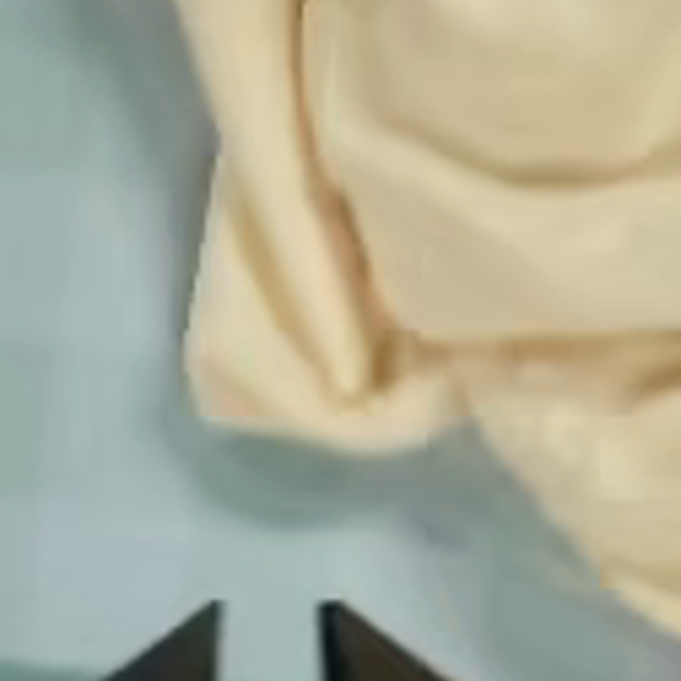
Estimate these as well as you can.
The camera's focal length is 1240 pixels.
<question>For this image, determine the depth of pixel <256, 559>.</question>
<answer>0.325 m.</answer>
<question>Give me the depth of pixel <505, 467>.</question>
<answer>0.330 m.</answer>
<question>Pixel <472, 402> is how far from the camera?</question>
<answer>0.317 m.</answer>
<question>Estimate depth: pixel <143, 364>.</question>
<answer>0.327 m.</answer>
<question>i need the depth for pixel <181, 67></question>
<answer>0.331 m.</answer>
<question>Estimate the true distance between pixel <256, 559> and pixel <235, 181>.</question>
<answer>0.099 m.</answer>
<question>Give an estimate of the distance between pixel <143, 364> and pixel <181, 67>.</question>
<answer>0.080 m.</answer>
